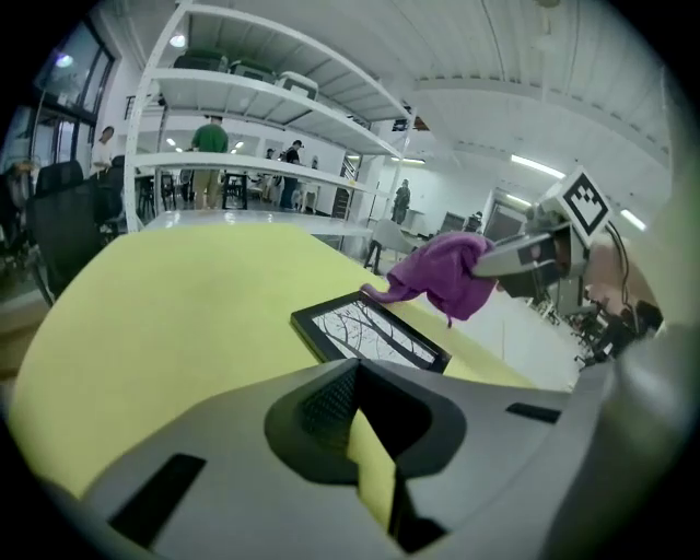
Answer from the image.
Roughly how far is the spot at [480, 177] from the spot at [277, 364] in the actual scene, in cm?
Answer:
551.7
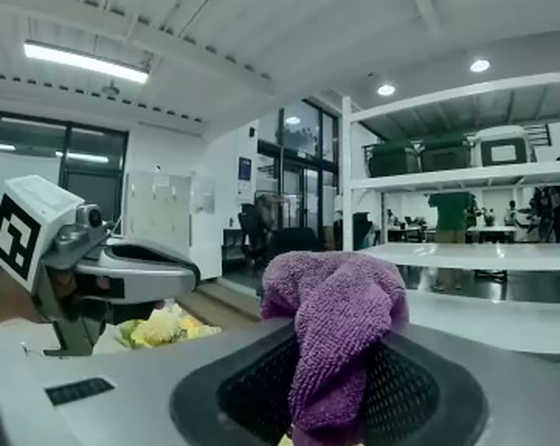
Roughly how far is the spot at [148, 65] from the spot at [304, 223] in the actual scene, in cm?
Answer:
508.0
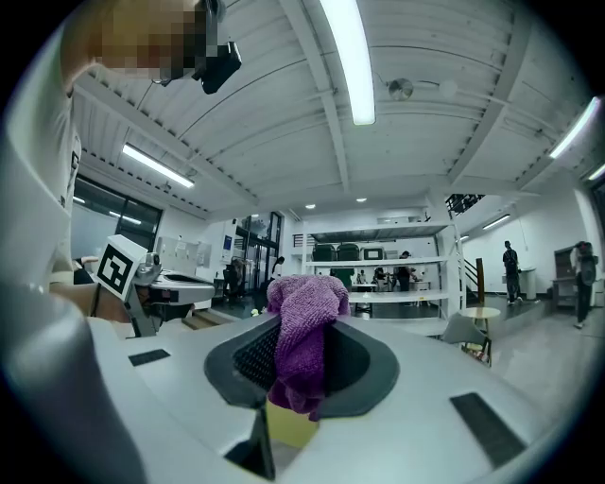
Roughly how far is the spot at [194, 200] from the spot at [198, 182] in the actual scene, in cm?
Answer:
103.8
